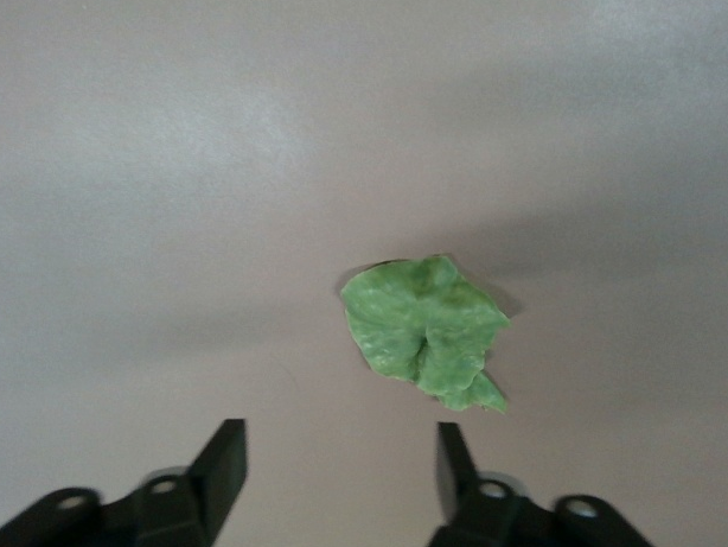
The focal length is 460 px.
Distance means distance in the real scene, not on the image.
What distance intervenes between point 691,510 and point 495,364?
0.702ft

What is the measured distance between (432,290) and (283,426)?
16.4cm

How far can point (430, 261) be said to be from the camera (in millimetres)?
307

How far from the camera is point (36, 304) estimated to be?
1.105ft

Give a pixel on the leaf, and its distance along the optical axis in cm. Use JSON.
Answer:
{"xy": [428, 330], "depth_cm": 30.7}

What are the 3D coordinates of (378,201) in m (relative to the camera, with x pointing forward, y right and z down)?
(0.299, 0.010, -0.047)

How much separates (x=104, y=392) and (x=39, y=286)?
9.3 cm

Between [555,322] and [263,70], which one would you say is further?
[555,322]

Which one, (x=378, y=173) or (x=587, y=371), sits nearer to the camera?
(x=378, y=173)

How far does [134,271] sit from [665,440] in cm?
41.4

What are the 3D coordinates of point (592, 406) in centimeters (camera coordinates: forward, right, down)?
(33.8, 17.1, 10.0)

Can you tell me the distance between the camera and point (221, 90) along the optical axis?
28.3cm

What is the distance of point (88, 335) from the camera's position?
13.50 inches

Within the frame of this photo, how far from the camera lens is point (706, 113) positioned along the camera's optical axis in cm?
27.1

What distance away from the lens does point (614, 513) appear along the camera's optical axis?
0.100 metres

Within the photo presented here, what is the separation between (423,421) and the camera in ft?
1.151

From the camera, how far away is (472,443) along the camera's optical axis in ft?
1.162

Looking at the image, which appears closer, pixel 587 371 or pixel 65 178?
pixel 65 178
